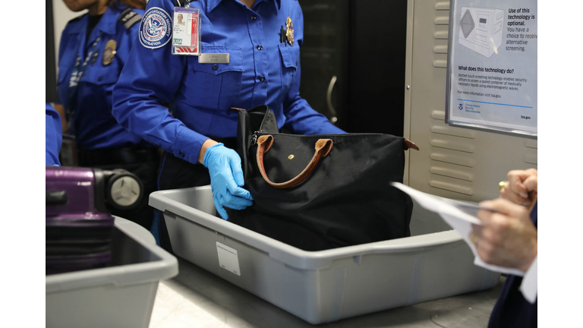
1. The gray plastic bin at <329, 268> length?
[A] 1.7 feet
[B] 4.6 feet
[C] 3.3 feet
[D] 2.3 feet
[D] 2.3 feet
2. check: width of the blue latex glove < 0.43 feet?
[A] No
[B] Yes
[B] Yes
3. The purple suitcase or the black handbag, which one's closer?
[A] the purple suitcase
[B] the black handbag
[A] the purple suitcase
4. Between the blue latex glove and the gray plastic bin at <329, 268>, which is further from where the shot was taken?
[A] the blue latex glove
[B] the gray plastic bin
[A] the blue latex glove
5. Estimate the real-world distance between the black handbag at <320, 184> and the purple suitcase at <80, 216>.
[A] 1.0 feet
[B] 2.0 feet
[B] 2.0 feet
